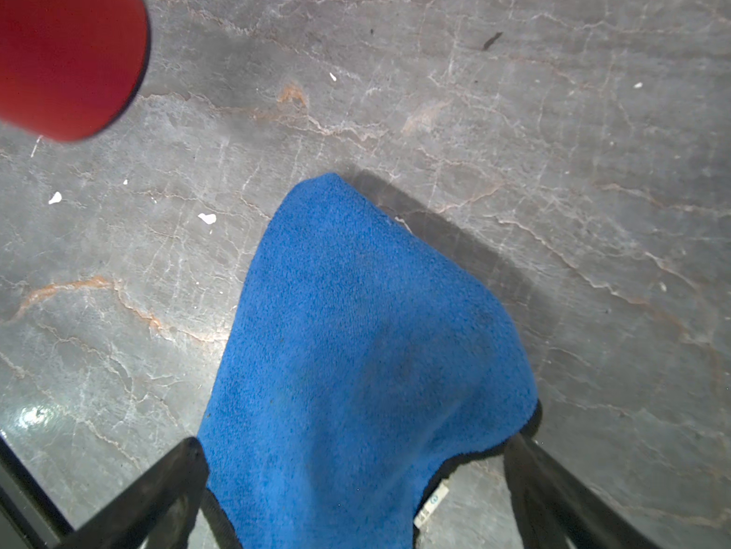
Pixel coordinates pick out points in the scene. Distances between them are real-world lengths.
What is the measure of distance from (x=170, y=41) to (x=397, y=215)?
0.601ft

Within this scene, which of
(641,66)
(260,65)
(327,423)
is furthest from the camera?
(260,65)

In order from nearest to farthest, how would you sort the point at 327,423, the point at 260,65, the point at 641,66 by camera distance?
the point at 327,423
the point at 641,66
the point at 260,65

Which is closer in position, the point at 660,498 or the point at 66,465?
the point at 660,498

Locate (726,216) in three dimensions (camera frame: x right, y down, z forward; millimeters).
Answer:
(158, -24, 141)

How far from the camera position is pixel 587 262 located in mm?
149

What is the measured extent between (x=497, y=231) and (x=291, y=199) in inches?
4.00

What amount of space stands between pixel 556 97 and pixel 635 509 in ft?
0.584

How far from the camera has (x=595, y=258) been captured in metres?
0.149

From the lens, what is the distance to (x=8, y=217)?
210 millimetres

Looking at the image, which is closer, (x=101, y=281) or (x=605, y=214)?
(x=605, y=214)

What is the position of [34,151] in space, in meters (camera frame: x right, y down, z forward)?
(-0.231, -0.079, 0.211)

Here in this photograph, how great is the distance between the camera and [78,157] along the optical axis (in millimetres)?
204

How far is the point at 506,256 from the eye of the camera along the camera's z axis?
15.5 centimetres

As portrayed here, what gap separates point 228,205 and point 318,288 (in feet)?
0.285

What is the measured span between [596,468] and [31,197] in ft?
1.189

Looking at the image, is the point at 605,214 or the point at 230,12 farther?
the point at 230,12

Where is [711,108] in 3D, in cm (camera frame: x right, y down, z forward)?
(15.6, -7.0, 14.5)

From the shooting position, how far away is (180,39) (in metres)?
0.197

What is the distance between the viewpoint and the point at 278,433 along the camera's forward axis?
13.5 cm

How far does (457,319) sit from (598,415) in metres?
0.084

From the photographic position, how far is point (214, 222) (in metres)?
0.183

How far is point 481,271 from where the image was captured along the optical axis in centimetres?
15.6
